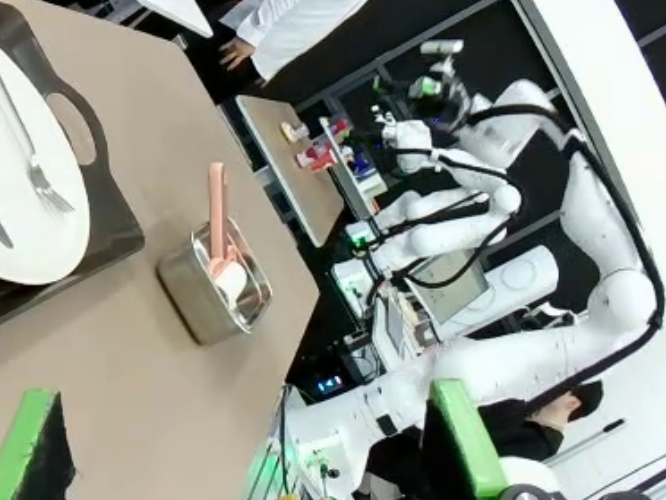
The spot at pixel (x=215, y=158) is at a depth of 110.4 centimetres.
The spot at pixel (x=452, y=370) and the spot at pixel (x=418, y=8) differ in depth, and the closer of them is the spot at pixel (x=452, y=370).
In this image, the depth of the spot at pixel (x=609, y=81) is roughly 454.3 centimetres.
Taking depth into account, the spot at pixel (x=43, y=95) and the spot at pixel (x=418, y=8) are 476.0 centimetres apart.
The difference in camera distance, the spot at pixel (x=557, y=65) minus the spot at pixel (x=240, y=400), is 402.1 centimetres.
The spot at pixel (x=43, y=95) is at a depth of 58.7 centimetres.
